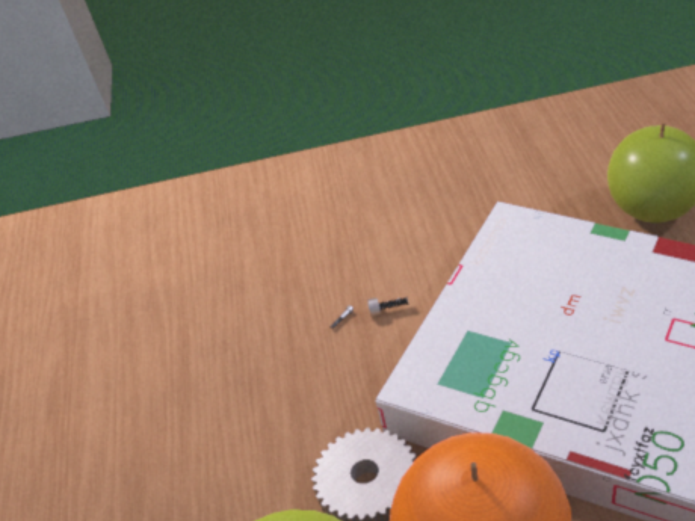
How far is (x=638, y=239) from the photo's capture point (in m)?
0.47

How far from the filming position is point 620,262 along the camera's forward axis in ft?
1.51

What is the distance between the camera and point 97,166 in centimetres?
230.2

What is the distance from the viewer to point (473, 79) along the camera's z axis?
2334 mm

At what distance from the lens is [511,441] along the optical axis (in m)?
0.35

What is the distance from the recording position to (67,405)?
491 mm

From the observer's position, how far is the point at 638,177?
0.49 metres
